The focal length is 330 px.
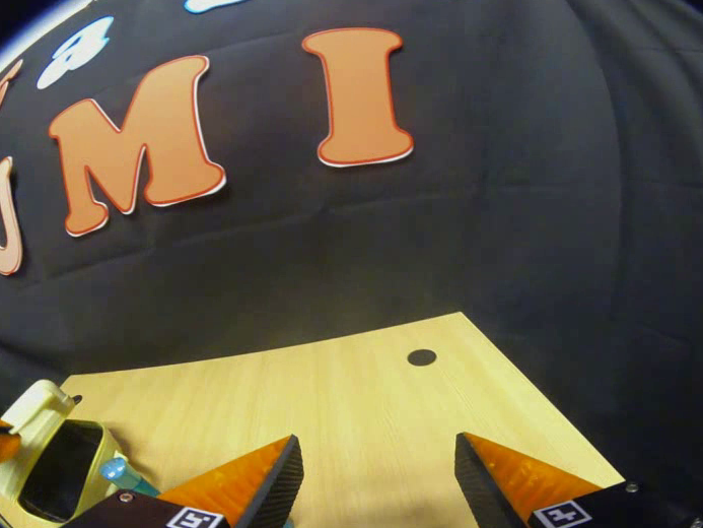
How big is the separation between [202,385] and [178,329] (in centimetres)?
14.3

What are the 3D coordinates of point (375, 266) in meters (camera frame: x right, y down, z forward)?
(0.046, 0.005, 0.613)

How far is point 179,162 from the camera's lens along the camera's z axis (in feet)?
1.542

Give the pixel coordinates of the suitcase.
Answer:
(41, 420)

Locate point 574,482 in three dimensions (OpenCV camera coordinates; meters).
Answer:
(0.079, 0.085, 0.068)

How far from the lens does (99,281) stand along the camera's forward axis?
524mm

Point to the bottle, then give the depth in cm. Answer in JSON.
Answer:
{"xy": [126, 476], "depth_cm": 20.4}

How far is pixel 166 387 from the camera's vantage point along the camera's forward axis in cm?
55.7

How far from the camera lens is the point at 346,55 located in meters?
0.443

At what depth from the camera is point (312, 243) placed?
1.887 ft

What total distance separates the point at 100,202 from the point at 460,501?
75.3cm

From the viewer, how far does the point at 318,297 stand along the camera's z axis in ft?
2.037

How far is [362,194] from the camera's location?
1.816ft

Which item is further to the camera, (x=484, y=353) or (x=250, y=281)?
(x=250, y=281)

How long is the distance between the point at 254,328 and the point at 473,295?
18.60 inches

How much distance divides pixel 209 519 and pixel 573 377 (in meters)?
0.841

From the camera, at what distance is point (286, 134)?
490mm

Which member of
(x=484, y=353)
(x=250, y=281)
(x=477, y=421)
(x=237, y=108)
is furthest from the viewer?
(x=250, y=281)

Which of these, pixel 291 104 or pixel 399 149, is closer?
pixel 291 104
